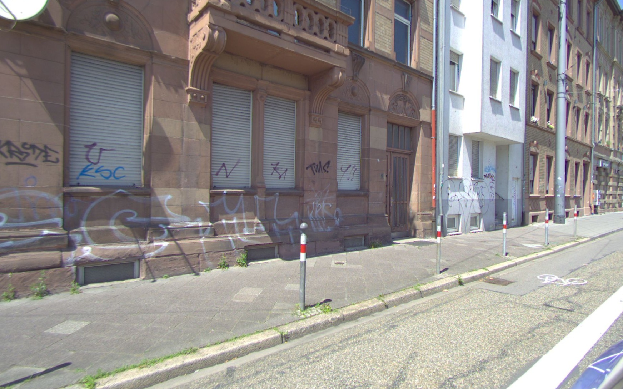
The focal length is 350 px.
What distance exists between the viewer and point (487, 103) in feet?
39.5

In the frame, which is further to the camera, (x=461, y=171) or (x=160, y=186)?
(x=461, y=171)

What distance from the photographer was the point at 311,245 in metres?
7.74

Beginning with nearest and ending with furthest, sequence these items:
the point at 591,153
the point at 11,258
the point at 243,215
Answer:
the point at 11,258 → the point at 243,215 → the point at 591,153

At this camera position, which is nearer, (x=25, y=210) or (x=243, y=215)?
(x=25, y=210)

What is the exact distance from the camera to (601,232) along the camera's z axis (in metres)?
13.2

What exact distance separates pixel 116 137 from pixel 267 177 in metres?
2.90

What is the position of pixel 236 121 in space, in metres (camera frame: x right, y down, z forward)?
(-1.48, -1.38, 7.01)

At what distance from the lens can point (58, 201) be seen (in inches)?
196

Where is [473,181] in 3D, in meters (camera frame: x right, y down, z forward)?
(5.84, -0.46, 12.76)

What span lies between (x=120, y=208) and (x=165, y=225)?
2.33ft

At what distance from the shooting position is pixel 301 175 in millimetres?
7814

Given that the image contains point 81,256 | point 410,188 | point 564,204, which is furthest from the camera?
point 564,204

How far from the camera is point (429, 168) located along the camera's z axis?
10983 millimetres

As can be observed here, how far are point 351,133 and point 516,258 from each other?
190 inches

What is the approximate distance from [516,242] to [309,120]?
7.15 meters

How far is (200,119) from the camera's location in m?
6.26

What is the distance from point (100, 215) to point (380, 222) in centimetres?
640

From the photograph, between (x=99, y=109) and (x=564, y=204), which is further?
(x=564, y=204)

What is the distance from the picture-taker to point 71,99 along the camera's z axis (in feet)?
17.3

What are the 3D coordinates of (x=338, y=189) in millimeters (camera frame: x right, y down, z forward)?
(649, -110, 8626)

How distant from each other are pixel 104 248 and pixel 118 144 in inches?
62.3

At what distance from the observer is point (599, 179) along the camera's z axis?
971 inches
